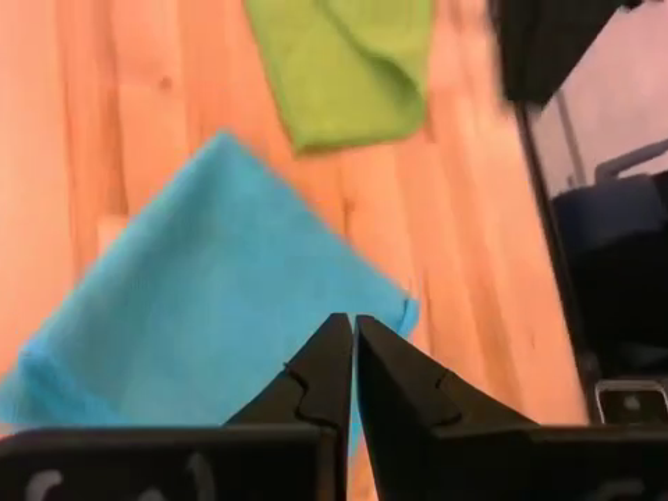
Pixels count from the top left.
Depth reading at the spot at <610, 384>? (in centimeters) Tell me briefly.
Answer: Looks like 32.1 cm.
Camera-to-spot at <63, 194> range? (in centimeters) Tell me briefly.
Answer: Estimated at 18.6 cm.
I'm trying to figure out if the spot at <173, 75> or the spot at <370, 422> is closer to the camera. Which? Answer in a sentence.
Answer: The spot at <370, 422> is nearer the lens.
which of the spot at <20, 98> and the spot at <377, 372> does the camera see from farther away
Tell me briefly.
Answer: The spot at <20, 98>, I'd say.
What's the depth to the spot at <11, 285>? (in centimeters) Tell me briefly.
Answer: Close to 16.9 cm.
